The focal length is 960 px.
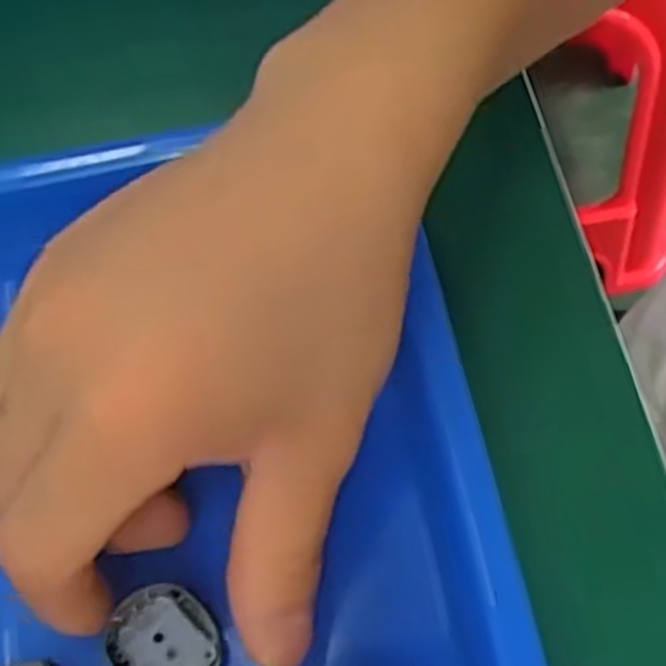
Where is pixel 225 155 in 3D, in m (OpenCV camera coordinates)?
(-0.024, -0.039, 0.215)

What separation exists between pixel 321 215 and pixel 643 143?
76.2 centimetres

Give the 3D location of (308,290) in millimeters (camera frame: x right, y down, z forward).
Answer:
(-5, -9, 200)

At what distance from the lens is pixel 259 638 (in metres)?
0.22

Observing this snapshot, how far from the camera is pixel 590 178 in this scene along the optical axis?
46.88 inches

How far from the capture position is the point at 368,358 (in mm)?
210

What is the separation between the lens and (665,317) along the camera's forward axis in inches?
16.78

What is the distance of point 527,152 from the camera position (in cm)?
28.2

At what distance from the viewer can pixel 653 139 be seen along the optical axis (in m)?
0.89

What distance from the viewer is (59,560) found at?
0.20 meters

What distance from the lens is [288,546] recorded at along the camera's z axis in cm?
21.2

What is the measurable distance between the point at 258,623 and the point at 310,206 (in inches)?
3.70

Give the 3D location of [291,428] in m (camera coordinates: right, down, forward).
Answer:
(-0.009, 0.020, 0.204)

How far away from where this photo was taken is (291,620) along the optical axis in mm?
217
